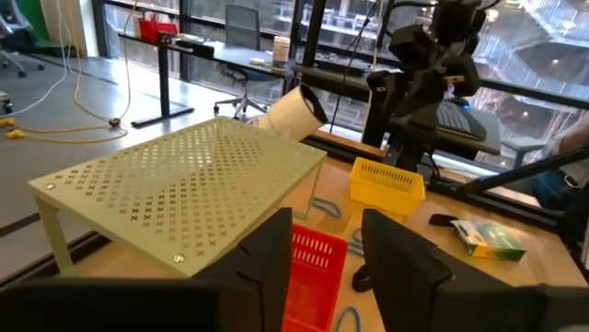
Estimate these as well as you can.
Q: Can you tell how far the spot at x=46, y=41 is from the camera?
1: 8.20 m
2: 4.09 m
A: 2
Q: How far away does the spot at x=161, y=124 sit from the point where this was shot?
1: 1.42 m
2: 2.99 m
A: 2
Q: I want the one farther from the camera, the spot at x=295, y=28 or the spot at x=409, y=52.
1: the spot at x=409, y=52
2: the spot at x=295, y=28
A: 2
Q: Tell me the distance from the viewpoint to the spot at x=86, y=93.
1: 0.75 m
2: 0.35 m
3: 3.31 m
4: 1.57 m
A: 3
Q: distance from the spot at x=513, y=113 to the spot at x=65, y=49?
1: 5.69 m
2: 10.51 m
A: 1
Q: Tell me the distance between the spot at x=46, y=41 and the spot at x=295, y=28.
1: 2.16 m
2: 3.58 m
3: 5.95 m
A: 2
